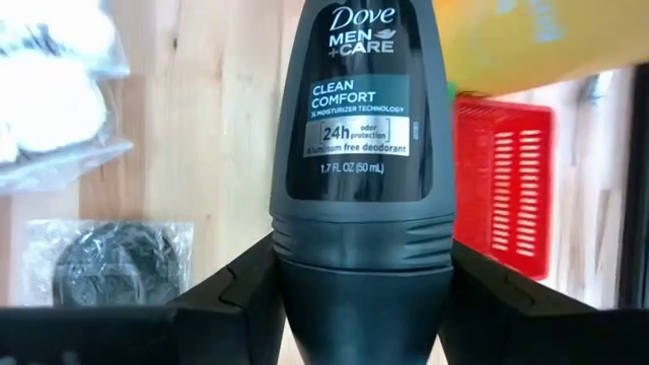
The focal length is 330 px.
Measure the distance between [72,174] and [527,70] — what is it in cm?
30.2

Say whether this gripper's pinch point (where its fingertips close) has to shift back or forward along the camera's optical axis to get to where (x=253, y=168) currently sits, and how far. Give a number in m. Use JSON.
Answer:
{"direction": "forward", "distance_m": 0.148}

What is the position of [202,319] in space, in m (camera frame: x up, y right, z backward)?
(-0.018, -0.017, -0.044)

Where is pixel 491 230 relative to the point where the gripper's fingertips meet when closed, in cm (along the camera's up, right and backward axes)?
(-3.0, 16.1, -22.8)

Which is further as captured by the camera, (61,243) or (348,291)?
(61,243)

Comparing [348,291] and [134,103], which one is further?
[134,103]

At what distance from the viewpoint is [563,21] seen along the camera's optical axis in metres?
0.16

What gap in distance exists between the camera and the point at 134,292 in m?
0.22

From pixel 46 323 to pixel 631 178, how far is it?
0.56 m

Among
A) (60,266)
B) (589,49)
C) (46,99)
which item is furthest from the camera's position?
(60,266)

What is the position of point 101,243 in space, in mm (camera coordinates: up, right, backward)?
(-41, -150, -219)

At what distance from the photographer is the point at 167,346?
0.04 metres

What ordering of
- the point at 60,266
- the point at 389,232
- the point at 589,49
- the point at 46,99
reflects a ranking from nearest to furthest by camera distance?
the point at 389,232 → the point at 589,49 → the point at 46,99 → the point at 60,266

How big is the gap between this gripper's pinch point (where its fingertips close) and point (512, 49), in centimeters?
16.2

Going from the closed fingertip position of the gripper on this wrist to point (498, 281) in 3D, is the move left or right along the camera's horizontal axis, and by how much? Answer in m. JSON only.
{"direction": "right", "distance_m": 0.026}

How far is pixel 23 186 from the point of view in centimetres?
20.8

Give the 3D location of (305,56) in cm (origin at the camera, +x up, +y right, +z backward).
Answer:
(3.1, -0.5, -8.0)

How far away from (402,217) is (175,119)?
0.706 feet

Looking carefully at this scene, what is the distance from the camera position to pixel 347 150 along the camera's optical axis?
0.234 ft

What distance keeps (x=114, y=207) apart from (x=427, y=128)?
0.754ft

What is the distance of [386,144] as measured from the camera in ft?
0.23

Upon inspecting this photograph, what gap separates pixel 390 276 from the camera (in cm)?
6.9

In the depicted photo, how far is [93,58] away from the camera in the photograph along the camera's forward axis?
194mm

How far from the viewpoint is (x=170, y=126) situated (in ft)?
0.77

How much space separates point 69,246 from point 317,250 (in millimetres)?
222

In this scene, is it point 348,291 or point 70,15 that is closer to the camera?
point 348,291

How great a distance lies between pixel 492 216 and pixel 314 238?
31.8 cm
